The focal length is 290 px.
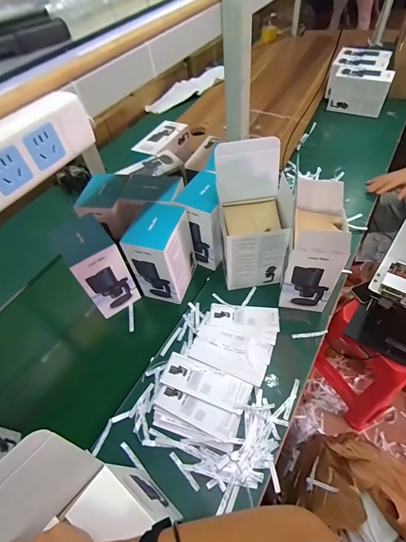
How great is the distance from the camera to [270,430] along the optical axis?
0.620m

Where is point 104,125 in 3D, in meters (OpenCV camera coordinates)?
(-0.526, -0.771, 1.577)

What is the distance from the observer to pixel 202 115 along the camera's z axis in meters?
1.658

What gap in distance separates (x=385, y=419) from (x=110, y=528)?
1366 millimetres

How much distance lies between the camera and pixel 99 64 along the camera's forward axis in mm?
337

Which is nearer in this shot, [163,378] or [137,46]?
[137,46]

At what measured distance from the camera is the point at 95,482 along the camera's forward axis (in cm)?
39.7

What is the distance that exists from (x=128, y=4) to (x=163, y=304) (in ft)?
2.944

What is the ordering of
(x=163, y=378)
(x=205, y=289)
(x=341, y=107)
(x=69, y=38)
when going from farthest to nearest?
(x=341, y=107), (x=205, y=289), (x=163, y=378), (x=69, y=38)

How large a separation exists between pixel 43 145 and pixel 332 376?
1352 mm

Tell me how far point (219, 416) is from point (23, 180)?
22.36 inches

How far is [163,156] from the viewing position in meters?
1.073

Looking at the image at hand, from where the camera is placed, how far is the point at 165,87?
1775mm

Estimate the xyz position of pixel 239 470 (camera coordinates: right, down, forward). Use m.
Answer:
(0.073, 0.395, 0.577)

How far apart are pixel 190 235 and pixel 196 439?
0.494 meters

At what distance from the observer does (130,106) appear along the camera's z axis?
1.663m

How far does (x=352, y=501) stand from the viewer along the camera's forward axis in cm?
70.4

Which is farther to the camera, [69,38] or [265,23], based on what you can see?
[265,23]

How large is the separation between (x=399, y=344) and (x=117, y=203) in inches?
37.53

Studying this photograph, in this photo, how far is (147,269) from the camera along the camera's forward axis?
0.758m

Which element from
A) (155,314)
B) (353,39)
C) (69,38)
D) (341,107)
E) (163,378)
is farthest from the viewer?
(353,39)

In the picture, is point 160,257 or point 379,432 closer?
point 160,257

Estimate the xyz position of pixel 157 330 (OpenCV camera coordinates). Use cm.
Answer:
(-18.7, 24.5, 119.9)
